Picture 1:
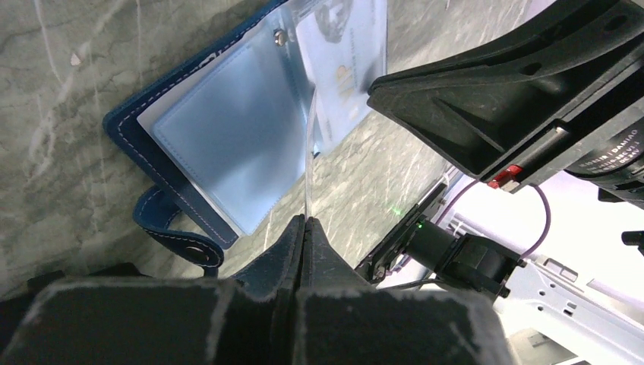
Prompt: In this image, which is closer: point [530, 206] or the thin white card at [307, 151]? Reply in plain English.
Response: Of the thin white card at [307, 151] and point [530, 206], the one nearer the lens is the thin white card at [307, 151].

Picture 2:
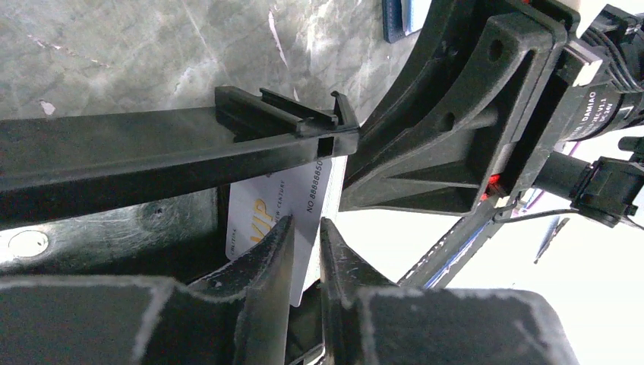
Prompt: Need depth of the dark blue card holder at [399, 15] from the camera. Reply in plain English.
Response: The depth of the dark blue card holder at [399, 15] is 8.0 inches.

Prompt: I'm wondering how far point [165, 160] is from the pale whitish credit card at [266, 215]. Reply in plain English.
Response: The 3D distance between the pale whitish credit card at [266, 215] and point [165, 160] comes to 2.9 inches.

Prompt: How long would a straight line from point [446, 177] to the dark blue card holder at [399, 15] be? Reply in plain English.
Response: From point [446, 177] to the dark blue card holder at [399, 15] it is 4.3 inches.

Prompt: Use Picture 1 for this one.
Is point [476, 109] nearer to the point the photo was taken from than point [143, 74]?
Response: No.

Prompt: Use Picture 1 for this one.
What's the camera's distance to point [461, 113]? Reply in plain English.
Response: From where the picture was taken, point [461, 113] is about 7.1 inches away.

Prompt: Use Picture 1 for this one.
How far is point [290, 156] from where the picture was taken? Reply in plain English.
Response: From the lens, point [290, 156] is about 7.2 inches away.

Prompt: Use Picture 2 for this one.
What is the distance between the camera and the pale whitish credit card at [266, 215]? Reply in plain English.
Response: The pale whitish credit card at [266, 215] has a depth from the camera of 6.3 inches.

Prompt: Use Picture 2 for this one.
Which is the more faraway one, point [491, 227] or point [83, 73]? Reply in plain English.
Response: Of the two, point [491, 227] and point [83, 73], the farther is point [491, 227].

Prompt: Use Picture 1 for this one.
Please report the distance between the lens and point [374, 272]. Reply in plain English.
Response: Point [374, 272] lies at roughly 17.9 inches from the camera.

